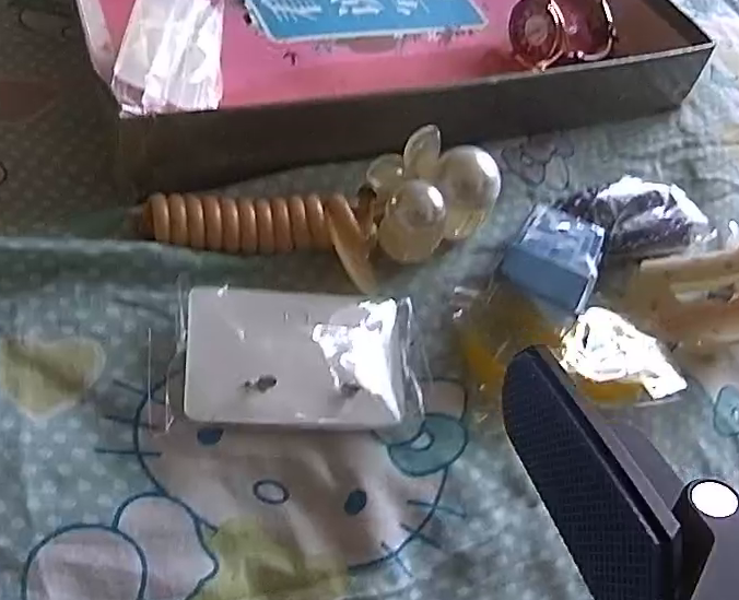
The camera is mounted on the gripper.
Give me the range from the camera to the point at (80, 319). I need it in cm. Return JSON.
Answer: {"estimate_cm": 18.4}
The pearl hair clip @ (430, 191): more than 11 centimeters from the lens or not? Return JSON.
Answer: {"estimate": true}
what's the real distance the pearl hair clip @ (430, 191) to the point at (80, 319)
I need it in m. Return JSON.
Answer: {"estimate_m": 0.114}
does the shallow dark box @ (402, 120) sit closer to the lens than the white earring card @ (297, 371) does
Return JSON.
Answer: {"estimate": false}
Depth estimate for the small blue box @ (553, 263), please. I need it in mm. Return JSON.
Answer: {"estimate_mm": 207}
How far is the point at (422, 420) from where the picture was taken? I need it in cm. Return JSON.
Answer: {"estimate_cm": 20.4}
